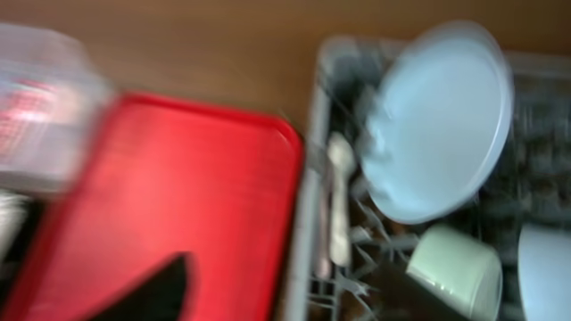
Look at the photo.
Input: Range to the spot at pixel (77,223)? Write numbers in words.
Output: Thirty-nine centimetres
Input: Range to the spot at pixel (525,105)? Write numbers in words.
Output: Thirty-six centimetres
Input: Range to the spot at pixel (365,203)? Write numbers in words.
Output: Thirty-six centimetres
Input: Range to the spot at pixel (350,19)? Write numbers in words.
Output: Forty-eight centimetres
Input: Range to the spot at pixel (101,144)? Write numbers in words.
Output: Forty-two centimetres
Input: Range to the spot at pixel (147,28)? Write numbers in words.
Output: Forty-nine centimetres
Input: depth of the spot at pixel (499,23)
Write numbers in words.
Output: Forty-six centimetres
